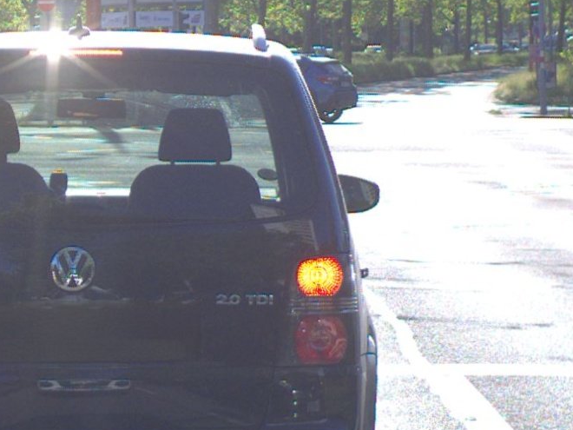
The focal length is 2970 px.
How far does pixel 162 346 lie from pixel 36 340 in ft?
1.13

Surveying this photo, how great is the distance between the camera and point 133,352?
8040 millimetres

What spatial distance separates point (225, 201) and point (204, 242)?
4.9 inches

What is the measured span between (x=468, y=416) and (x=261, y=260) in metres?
5.29

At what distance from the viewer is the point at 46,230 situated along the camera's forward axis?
978 centimetres

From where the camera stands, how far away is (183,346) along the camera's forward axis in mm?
8032

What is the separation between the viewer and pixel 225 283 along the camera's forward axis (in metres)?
8.03

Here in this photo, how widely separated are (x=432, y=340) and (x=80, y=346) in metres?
8.87

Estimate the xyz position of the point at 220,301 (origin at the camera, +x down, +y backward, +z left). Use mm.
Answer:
(229, -7977, 179)

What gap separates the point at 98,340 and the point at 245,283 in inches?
16.9

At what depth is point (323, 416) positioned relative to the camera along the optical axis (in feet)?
26.4

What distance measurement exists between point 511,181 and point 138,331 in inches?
1266

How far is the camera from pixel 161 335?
8046 millimetres

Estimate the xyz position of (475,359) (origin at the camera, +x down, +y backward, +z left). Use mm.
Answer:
(752, -15696, -991)

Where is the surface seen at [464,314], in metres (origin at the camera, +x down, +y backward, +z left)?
(0.61, -18.75, -1.11)

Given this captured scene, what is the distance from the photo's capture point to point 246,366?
26.3 ft

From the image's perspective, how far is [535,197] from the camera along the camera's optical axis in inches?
1404

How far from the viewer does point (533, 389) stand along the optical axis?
14301 mm
